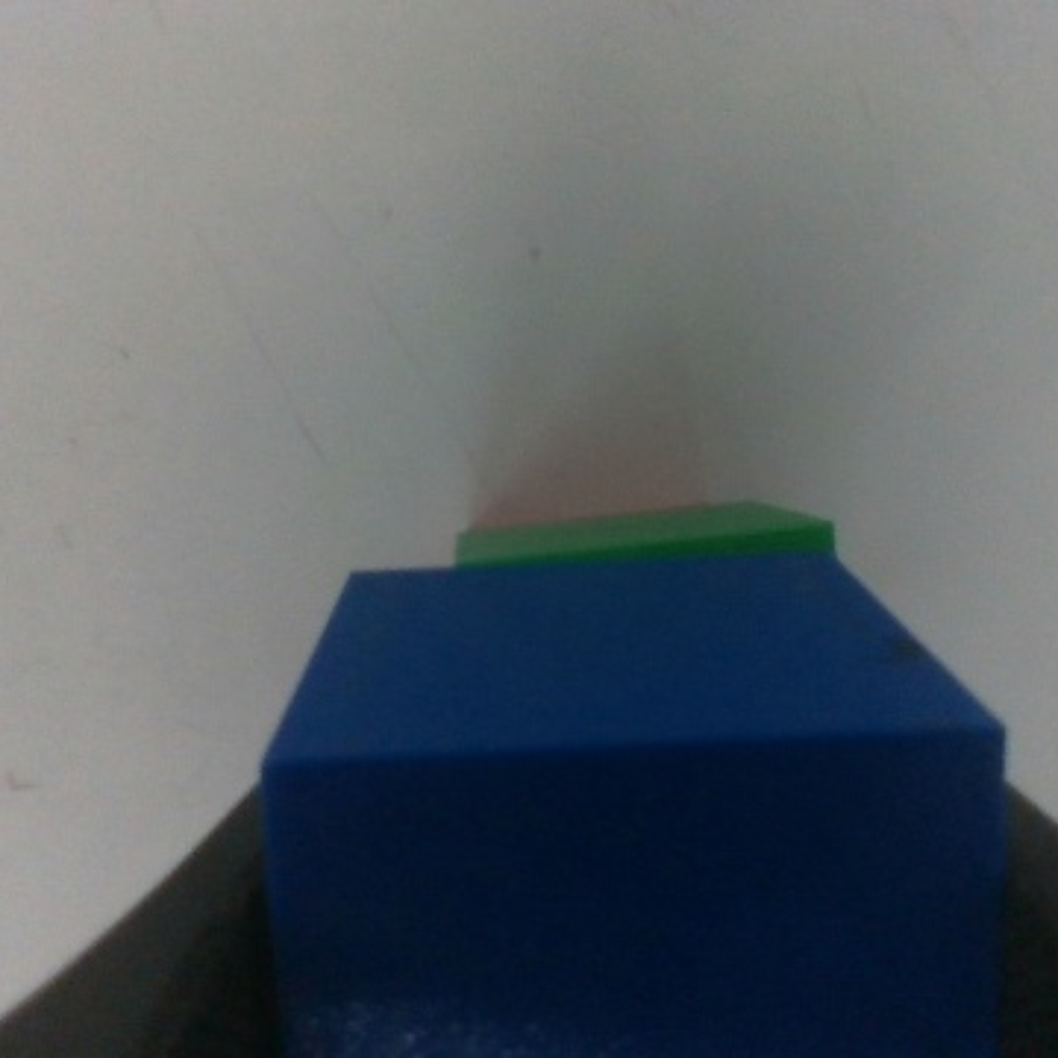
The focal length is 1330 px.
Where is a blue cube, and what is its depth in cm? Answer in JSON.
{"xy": [636, 794], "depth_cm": 9.6}
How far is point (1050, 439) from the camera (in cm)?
27.3
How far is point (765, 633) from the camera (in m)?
0.14
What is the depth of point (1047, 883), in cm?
9.2
